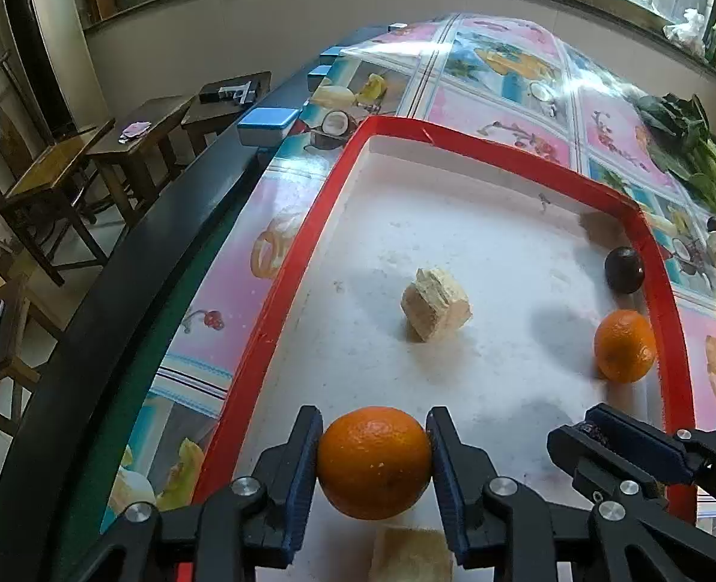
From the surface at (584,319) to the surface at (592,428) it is 6.6 cm.
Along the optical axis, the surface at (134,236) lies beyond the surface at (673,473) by 13.5 cm.
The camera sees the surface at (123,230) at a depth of 126.0 cm.
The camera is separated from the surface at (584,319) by 16.8 cm.
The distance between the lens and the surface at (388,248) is 18.7 cm.
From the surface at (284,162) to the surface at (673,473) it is 25.8 cm.
